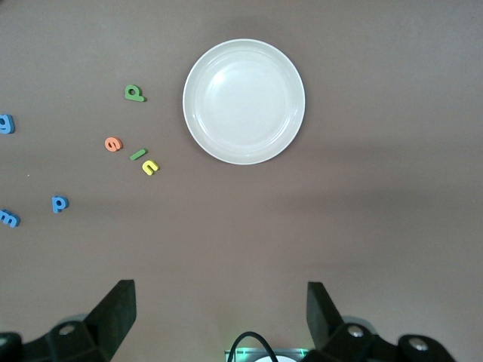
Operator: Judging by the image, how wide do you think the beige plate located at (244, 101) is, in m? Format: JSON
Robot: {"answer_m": 0.198}
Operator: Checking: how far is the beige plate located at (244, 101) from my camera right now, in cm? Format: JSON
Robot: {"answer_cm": 48.9}
